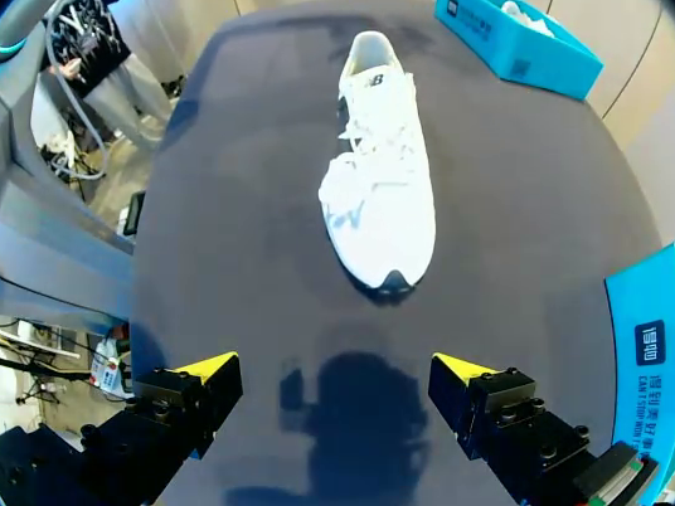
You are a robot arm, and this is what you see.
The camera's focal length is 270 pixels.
- Which one is closer up, pixel (286,163) or pixel (510,363)?
- Pixel (510,363), I think.
- What distance separates pixel (416,374) from the camera?
- It's roughly 22.2 cm from the lens.
- In this picture, how far from the camera is pixel (459,254)?
- 25.8 cm.
